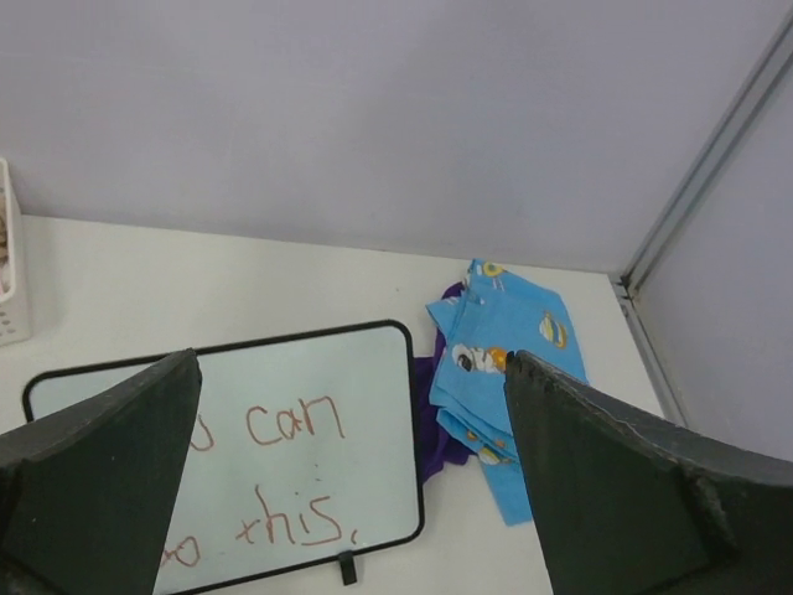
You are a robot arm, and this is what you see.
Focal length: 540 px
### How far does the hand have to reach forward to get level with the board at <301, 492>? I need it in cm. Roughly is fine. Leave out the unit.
8

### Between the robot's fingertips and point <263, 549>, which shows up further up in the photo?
the robot's fingertips

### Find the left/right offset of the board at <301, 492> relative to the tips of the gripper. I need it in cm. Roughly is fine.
left 4

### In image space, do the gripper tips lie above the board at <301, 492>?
yes

